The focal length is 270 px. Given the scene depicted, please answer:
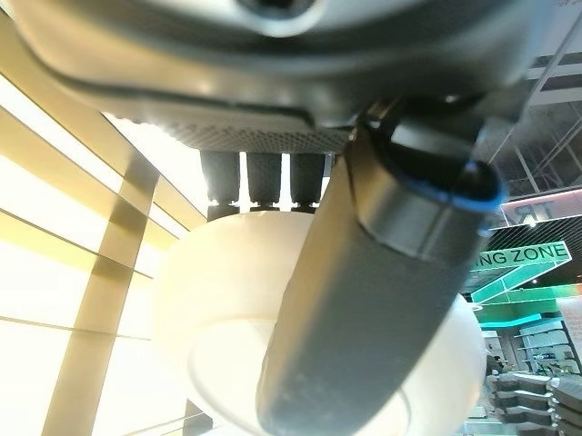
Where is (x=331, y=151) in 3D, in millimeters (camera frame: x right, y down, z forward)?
(8, -22, 76)

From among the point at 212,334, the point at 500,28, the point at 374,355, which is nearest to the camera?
the point at 500,28

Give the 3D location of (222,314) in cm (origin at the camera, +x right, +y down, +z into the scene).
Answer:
(-2.8, 3.0, 9.8)

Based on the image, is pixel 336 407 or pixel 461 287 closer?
pixel 461 287

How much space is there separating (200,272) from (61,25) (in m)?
0.074

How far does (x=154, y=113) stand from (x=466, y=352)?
129 mm

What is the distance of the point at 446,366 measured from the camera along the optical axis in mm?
105

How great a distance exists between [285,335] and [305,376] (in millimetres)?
12

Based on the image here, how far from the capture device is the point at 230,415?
13.1 centimetres

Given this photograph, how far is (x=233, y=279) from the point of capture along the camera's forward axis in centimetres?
9.6

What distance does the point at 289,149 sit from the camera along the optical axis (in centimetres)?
8.0

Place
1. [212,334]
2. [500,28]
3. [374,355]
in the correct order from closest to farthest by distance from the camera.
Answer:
[500,28] < [374,355] < [212,334]

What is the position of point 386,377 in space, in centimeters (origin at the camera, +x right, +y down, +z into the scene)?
(2.0, 3.6, 6.9)

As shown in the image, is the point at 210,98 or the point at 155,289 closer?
the point at 210,98

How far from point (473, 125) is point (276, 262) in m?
0.065

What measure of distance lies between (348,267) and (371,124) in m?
0.029

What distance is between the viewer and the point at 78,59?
1.98 inches

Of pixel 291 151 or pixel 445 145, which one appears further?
pixel 291 151

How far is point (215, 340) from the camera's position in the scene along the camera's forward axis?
4.05 inches

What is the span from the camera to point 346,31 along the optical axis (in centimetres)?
4.5

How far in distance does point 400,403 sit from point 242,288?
0.075 metres

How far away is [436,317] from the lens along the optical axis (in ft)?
0.187

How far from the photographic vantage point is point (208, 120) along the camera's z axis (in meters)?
0.063
